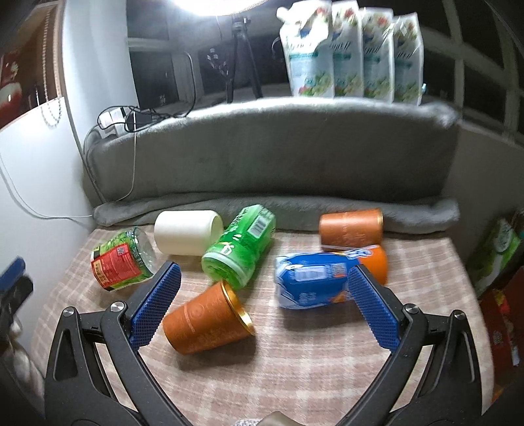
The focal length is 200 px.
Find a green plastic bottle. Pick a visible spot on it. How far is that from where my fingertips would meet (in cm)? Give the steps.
Where the fingertips would meet: at (264, 262), depth ≈ 12.9 cm
Green plastic bottle: at (239, 244), depth ≈ 24.5 cm
Ahead = object depth - fingertip depth = 24.5 - 12.9 = 11.6 cm
Right of the fingertips ≈ -3.0 cm
Down from the fingertips ≈ 1.0 cm
Distance = √(ahead² + right² + down²) = √(11.6² + (-3.0)² + 1.0²) = 12.0 cm
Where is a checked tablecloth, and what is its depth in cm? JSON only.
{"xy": [295, 377], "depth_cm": 14.9}
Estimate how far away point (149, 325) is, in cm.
6.8
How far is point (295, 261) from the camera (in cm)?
20.4
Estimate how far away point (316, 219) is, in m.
0.312
